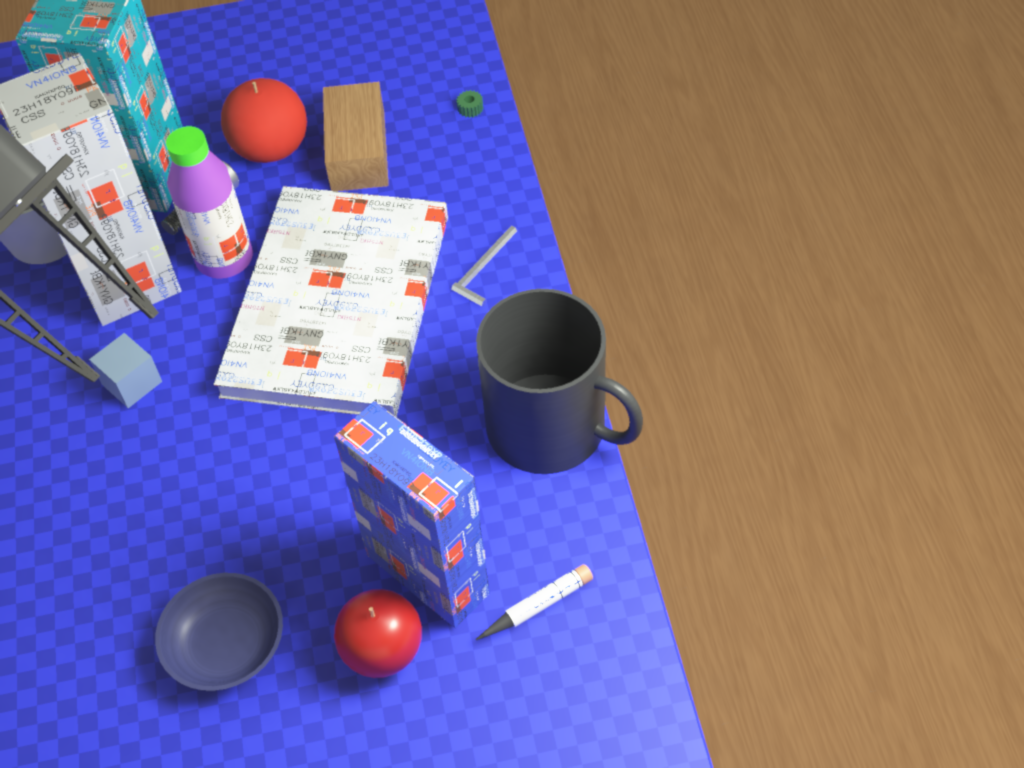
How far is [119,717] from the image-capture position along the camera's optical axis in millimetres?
976

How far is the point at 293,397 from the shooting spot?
1108 mm

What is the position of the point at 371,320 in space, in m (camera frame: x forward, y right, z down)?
(1.137, -0.112, -0.051)

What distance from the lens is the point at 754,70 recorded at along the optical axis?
240.2 cm

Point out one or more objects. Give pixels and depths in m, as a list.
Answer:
- marker (540, 600): 0.997 m
- box (94, 181): 1.055 m

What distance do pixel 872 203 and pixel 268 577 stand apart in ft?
4.802

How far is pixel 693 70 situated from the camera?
240.9 cm

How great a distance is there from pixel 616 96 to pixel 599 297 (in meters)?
0.428

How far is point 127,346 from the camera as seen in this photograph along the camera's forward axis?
1.115 meters

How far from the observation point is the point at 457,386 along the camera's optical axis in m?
1.120

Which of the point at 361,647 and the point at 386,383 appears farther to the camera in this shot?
the point at 386,383

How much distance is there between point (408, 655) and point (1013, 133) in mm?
1702

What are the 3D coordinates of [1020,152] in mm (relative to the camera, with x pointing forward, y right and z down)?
(2267, 812, -369)

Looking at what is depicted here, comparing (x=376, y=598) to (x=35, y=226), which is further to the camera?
(x=35, y=226)

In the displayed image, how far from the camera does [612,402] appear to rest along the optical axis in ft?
6.668

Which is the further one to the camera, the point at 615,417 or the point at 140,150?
the point at 615,417

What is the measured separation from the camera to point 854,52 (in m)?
2.415

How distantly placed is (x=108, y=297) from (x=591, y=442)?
1.351 feet
